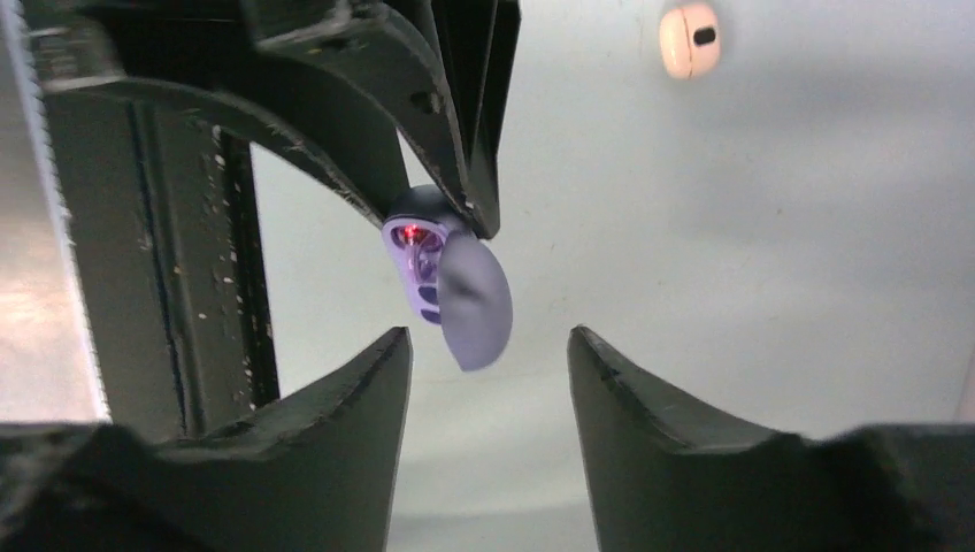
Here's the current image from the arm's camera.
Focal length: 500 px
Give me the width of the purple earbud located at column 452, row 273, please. 6.0cm
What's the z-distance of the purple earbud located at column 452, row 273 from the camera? 15.2cm
